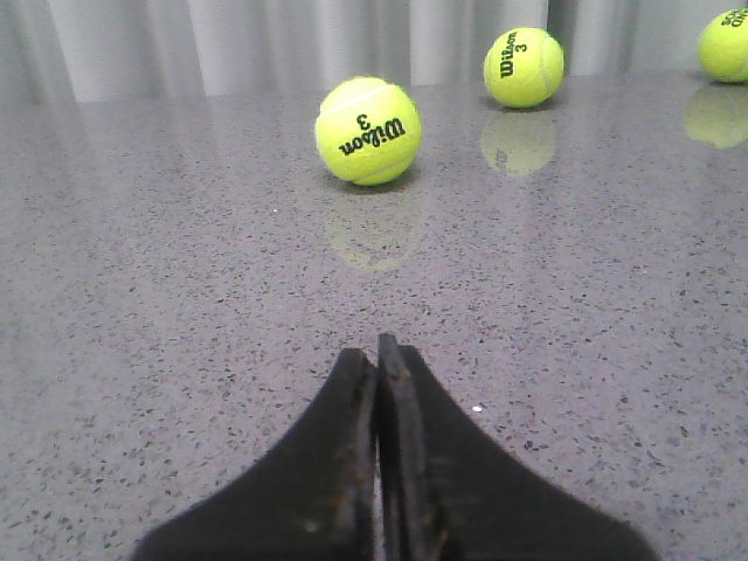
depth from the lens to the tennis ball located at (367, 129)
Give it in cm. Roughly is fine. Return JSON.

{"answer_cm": 34}

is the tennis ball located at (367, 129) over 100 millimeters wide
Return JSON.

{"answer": false}

